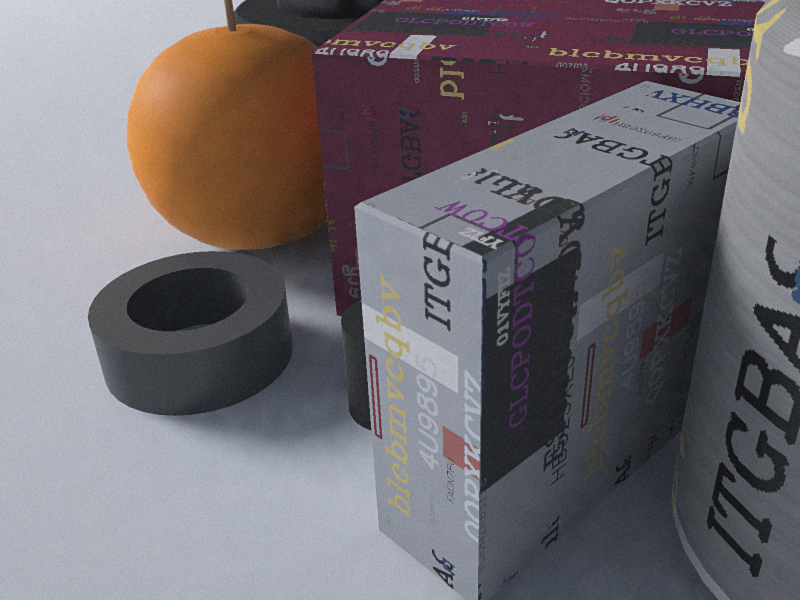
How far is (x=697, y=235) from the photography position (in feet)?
0.54

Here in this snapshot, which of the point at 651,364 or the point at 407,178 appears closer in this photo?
the point at 651,364

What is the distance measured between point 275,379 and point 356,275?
3.8 cm

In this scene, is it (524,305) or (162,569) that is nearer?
(524,305)

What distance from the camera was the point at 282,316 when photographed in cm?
22.2

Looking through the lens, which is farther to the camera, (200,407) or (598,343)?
(200,407)

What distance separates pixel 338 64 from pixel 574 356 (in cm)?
10.0

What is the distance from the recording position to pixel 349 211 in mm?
227

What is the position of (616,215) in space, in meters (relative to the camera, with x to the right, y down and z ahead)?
(0.036, -0.014, 0.140)

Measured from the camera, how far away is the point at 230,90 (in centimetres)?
24.1

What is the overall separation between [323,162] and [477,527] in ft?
0.37

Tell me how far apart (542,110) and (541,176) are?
0.06 meters

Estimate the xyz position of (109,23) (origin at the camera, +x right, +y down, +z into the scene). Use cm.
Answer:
(-19.6, -18.6, 56.7)

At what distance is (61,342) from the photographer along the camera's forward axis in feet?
0.80

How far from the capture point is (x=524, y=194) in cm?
13.6

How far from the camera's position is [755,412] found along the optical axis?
0.13 metres

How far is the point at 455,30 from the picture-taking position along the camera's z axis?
21.7cm

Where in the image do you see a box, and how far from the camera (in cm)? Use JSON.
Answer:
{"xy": [537, 324], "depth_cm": 13.6}
